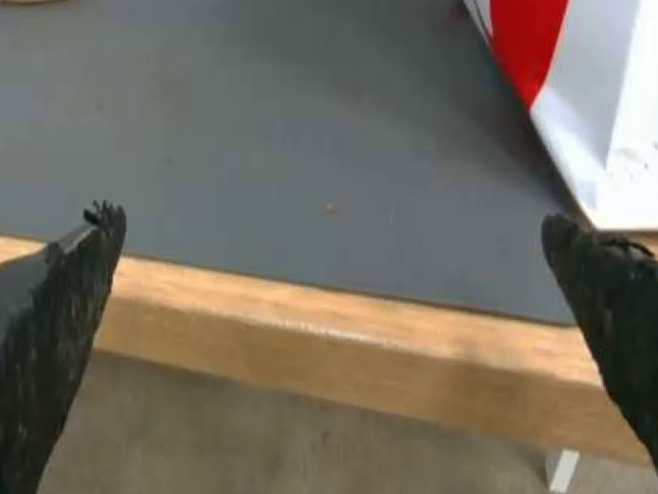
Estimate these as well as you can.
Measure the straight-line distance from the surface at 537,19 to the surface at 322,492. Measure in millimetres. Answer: 934mm
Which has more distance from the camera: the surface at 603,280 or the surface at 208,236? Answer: The surface at 208,236
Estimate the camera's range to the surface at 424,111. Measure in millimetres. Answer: 278mm
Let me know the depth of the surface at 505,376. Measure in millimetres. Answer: 166mm
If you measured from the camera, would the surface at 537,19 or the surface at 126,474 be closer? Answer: The surface at 537,19
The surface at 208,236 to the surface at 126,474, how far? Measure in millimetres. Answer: 970mm
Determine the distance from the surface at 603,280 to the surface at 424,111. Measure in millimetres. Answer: 181mm
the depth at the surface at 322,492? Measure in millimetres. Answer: 1020mm
